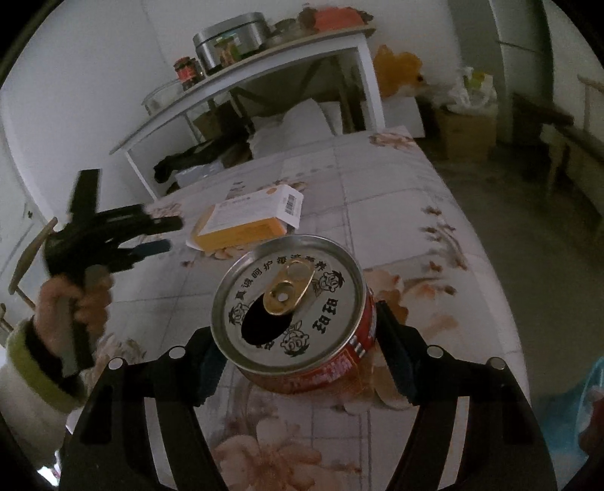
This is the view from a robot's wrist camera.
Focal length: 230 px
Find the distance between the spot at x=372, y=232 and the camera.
Roughly 22.1 centimetres.
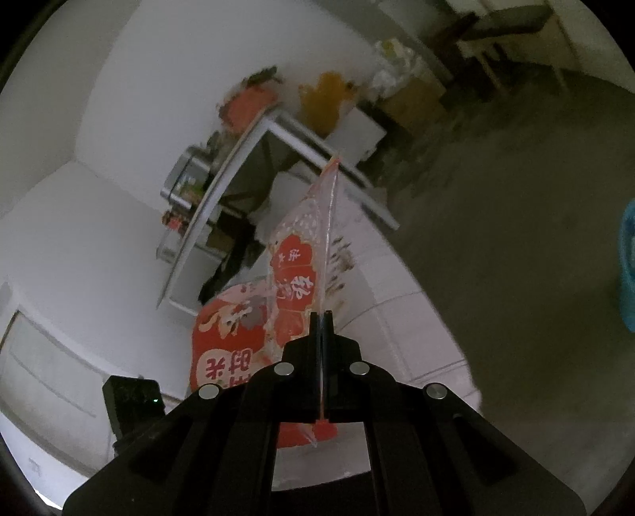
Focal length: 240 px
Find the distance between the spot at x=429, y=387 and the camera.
Roughly 6.6 centimetres.
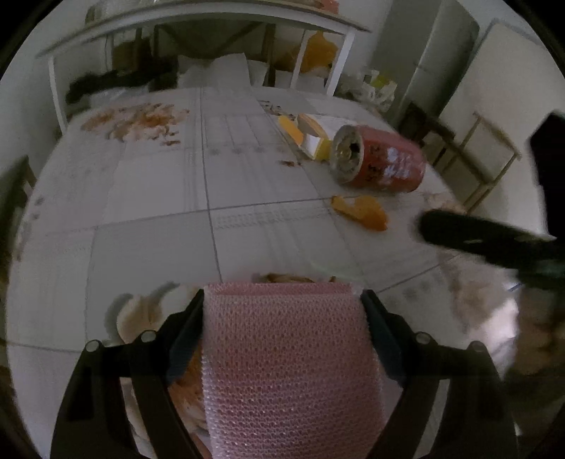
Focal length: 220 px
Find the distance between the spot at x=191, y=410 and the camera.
Roughly 8.1 centimetres.
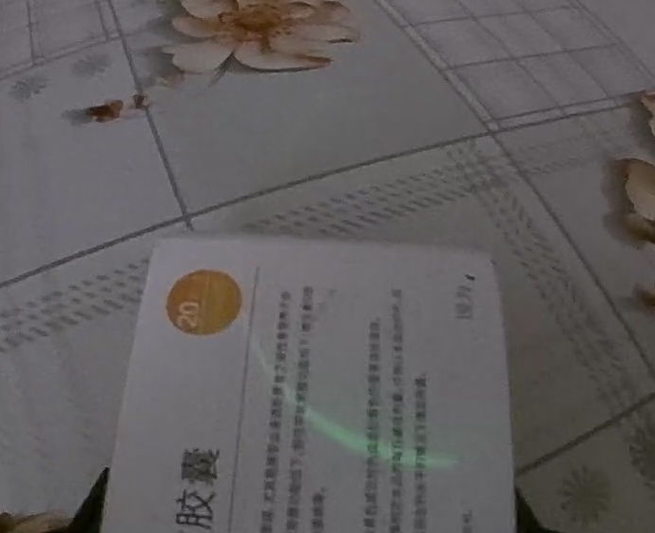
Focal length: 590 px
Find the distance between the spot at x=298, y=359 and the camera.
Roughly 10.3 centimetres.
